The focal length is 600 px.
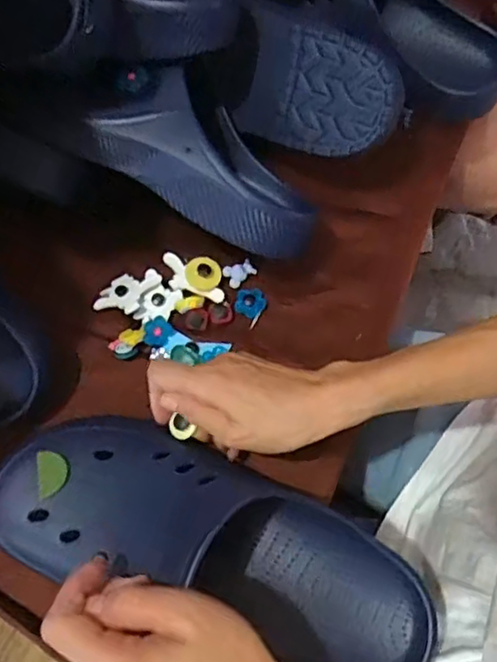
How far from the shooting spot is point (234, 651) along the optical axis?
1.002ft

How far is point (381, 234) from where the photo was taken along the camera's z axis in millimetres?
525

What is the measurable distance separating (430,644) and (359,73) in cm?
39.4

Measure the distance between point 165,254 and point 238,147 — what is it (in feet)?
0.360

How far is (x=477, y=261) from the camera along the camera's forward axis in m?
1.247

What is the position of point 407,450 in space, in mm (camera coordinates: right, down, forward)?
(150, 112, 576)

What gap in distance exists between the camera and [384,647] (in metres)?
0.385

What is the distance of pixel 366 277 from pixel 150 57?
9.63 inches

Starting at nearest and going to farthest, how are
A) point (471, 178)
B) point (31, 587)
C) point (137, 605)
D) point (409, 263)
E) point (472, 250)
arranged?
point (137, 605)
point (31, 587)
point (409, 263)
point (471, 178)
point (472, 250)

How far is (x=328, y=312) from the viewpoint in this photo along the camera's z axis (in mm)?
493

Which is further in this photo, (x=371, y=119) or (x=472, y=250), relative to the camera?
(x=472, y=250)

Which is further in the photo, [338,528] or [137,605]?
[338,528]

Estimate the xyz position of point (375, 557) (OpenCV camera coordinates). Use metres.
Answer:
(0.082, 0.145, 0.395)

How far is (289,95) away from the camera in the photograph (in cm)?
47.7

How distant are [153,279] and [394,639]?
1.032ft

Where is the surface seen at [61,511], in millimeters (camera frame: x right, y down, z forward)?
(-120, 116, 393)

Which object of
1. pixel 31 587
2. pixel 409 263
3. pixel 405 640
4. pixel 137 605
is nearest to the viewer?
pixel 137 605

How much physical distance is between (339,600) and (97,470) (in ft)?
0.584

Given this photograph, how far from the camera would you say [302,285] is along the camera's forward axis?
0.508m

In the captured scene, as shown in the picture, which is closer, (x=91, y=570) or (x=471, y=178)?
(x=91, y=570)

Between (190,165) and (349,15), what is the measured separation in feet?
0.739

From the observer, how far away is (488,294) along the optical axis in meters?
1.226

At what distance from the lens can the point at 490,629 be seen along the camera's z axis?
0.331 metres
